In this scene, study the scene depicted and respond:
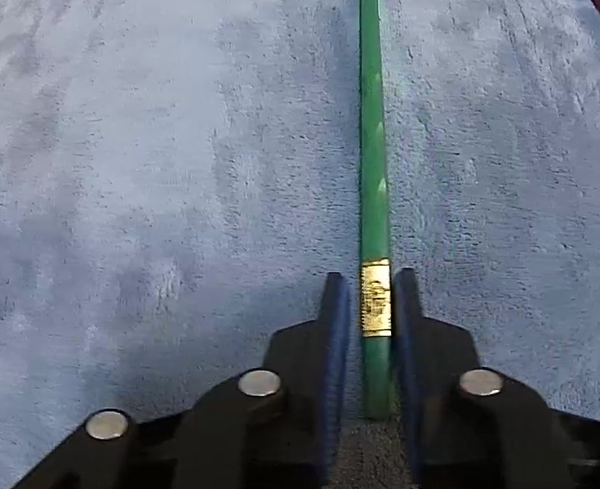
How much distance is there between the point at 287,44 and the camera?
0.158 metres

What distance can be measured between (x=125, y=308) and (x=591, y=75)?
0.166 meters

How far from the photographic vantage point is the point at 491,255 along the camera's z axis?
0.127 meters

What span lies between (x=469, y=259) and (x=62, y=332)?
0.373 ft

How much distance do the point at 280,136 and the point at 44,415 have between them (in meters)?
0.107

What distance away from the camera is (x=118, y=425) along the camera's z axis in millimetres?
76

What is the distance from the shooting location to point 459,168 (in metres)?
0.137

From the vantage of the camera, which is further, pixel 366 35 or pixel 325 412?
pixel 366 35

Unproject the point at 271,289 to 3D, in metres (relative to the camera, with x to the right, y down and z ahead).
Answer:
(-0.007, 0.012, 0.130)

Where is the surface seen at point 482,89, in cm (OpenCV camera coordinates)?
(5.8, -4.8, 14.6)

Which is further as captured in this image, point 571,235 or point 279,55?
point 279,55

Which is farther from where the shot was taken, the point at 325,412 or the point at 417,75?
the point at 417,75

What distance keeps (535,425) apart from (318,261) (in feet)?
0.245

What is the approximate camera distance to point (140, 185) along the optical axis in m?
0.144

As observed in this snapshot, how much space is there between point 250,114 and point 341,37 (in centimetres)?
4.2

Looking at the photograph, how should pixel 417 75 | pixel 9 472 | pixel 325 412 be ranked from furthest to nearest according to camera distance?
pixel 417 75
pixel 9 472
pixel 325 412

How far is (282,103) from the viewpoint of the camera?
0.491ft

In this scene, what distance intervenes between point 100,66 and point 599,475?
0.182 metres

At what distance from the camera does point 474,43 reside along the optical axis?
15.2cm

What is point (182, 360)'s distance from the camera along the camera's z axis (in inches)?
4.94

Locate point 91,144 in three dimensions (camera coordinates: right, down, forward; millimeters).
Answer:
(-68, -29, 149)

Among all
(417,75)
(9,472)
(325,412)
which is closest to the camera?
(325,412)

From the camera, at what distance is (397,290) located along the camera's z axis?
0.116 metres
